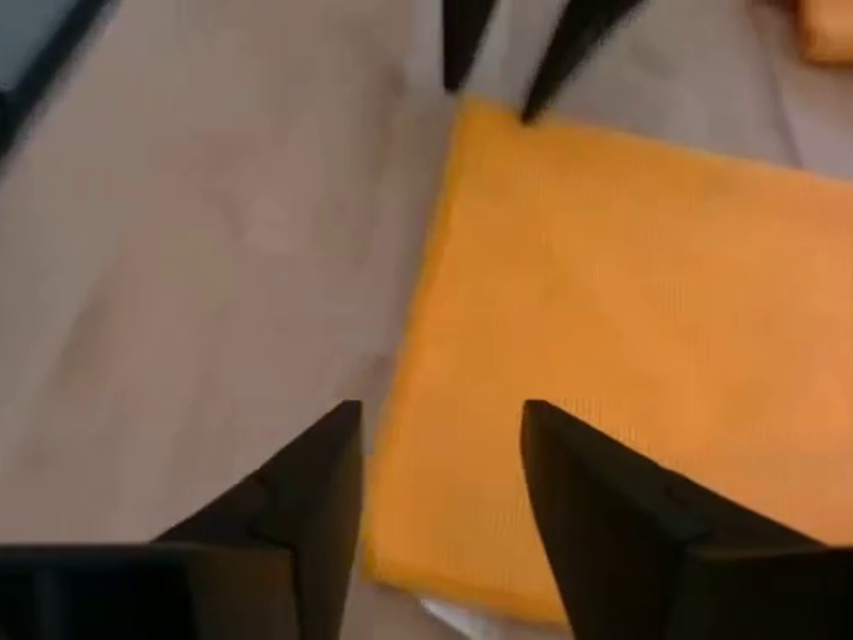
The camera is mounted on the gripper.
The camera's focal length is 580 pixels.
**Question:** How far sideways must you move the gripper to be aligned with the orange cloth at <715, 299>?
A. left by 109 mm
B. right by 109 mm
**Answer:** B.

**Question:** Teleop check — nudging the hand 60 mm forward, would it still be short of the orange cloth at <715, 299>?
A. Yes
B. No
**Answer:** A.

